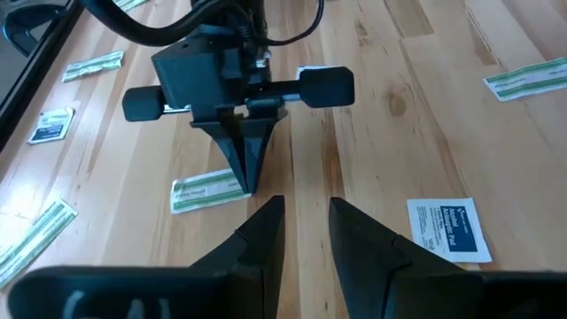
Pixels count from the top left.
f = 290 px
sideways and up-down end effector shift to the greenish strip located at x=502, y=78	right 8.4 inches, then up 1.5 inches
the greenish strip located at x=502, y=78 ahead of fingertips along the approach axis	8.2 inches
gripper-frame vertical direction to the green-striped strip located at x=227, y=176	down
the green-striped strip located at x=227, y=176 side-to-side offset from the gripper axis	left 2.7 inches
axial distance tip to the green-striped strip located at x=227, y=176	6.5 inches
